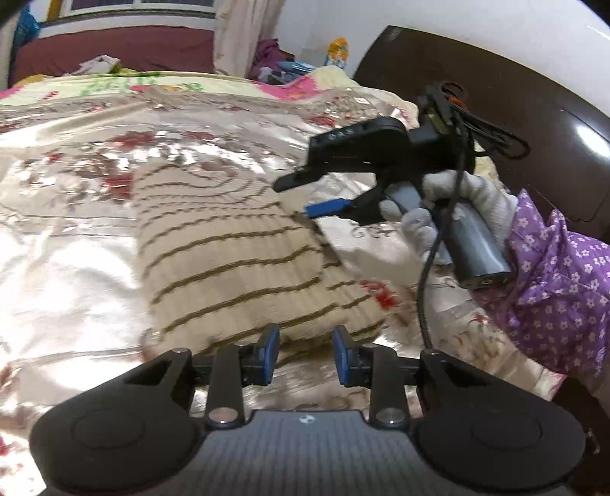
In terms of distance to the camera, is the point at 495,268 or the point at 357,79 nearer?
the point at 495,268

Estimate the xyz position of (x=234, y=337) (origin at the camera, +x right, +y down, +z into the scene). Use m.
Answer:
(-0.051, 0.051, 0.192)

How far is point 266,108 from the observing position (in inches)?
29.73

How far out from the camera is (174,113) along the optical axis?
0.56 m

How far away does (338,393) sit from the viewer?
0.21 m

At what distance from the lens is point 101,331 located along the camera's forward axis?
0.18 m

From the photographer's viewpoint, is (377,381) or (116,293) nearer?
(377,381)

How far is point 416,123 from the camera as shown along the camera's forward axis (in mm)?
733

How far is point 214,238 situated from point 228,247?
1.4 cm

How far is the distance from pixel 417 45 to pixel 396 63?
15.5 cm

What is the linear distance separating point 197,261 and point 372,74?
1472 millimetres

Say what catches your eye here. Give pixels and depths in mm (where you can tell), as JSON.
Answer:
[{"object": "purple floral sleeve", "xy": [564, 290]}, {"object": "shiny floral bedspread", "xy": [76, 244], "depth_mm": 223}, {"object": "dark wooden headboard", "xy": [534, 115]}]

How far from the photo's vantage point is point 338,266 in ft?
0.94

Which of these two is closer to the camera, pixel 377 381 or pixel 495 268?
pixel 377 381

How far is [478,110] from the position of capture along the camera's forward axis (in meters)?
0.86

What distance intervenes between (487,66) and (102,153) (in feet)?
4.41

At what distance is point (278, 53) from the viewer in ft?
5.34

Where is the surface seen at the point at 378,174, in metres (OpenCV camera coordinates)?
(0.063, -0.079, 0.234)
